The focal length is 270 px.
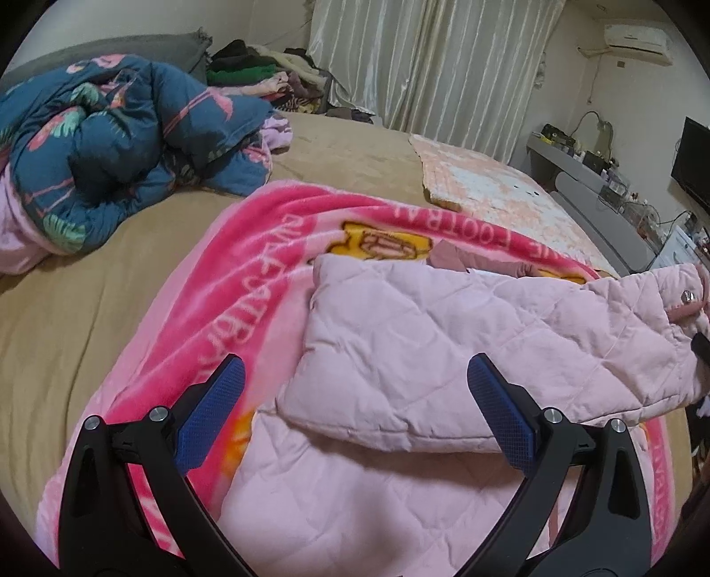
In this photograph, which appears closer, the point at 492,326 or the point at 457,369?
the point at 457,369

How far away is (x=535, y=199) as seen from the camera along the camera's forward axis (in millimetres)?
927

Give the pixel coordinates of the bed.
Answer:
(89, 311)

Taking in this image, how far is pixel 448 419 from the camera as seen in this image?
179 mm

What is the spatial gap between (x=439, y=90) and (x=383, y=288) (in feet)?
8.100

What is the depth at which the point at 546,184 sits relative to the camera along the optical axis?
2.047m

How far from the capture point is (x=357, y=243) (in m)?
0.437

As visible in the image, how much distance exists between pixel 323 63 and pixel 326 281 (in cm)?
245.9

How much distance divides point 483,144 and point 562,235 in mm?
1984

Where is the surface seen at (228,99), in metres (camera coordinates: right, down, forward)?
(-0.309, -0.449, 0.509)

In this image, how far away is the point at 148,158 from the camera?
0.416m

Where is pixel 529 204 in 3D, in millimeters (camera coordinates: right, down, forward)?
(655, -292, 843)

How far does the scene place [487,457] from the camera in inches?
7.62

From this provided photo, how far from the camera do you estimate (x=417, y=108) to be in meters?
2.015

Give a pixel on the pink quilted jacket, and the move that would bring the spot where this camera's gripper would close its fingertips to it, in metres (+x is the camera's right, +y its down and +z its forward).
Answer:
(466, 337), offset (0.103, 0.016, 0.103)

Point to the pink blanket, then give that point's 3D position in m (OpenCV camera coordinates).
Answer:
[249, 249], at (-0.157, -0.050, 0.386)

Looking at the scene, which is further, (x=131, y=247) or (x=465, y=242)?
(x=465, y=242)

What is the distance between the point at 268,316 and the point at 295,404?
0.142 m

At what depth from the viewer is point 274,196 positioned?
467mm

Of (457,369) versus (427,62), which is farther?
(427,62)
